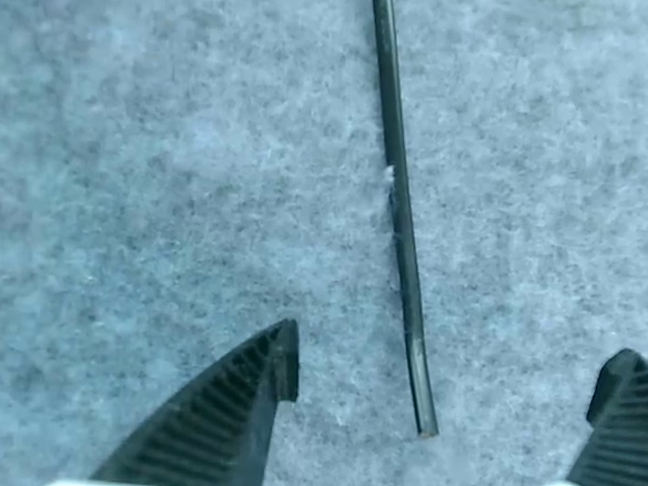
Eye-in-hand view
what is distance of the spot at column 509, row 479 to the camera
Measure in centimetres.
Close to 12.9 centimetres.
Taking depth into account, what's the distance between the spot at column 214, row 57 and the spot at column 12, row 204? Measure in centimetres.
Best guess: 6.4 centimetres.
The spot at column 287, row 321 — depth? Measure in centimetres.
About 12.8 centimetres.
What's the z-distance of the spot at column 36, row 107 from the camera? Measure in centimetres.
Roughly 13.2 centimetres.
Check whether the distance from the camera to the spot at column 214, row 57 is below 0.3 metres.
yes
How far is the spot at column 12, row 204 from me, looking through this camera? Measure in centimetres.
That's 12.9 centimetres.
